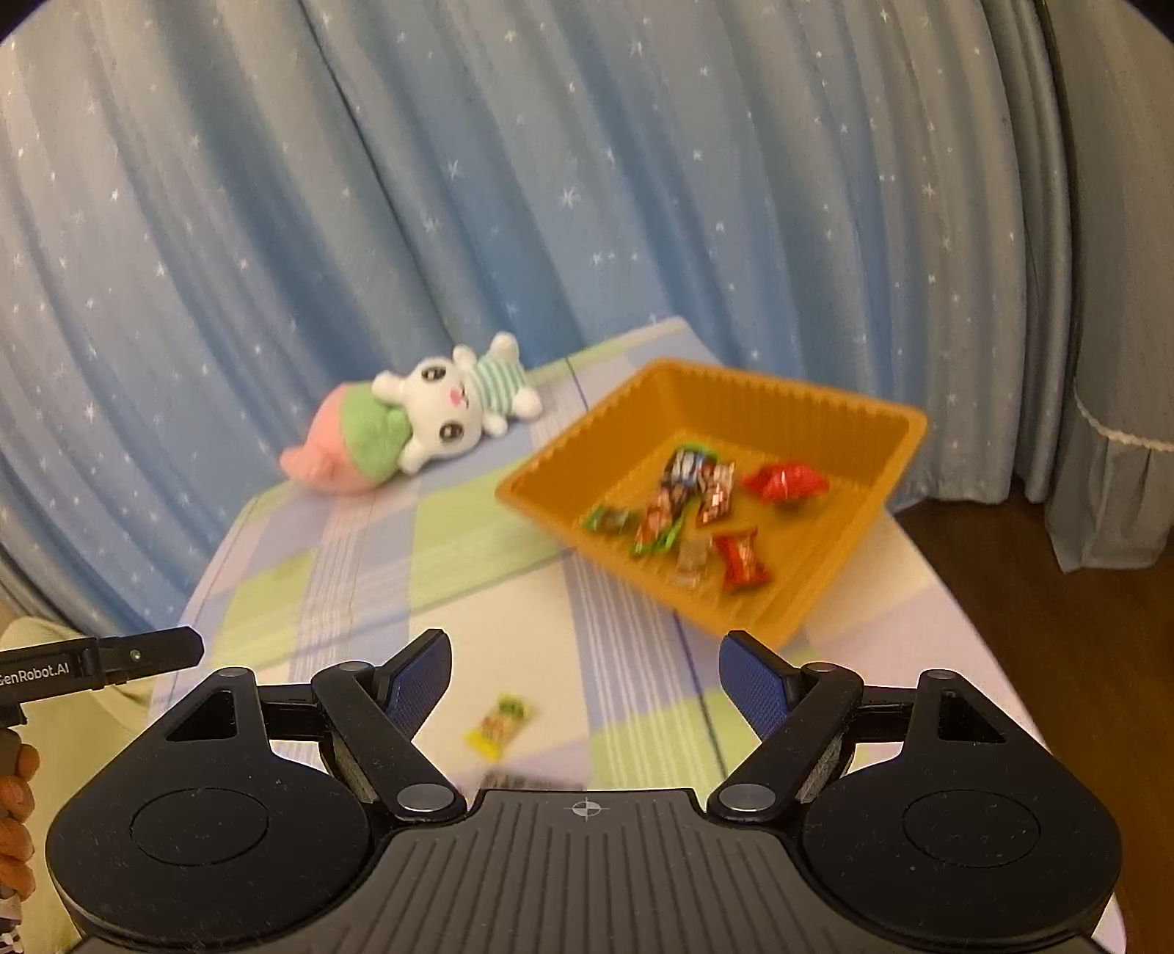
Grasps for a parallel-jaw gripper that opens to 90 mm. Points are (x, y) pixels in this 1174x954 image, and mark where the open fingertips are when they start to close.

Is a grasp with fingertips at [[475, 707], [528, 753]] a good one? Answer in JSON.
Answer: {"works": true}

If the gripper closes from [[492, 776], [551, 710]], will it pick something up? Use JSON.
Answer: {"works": false, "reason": "misses"}

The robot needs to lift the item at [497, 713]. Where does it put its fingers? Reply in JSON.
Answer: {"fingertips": [[458, 759], [540, 693]]}

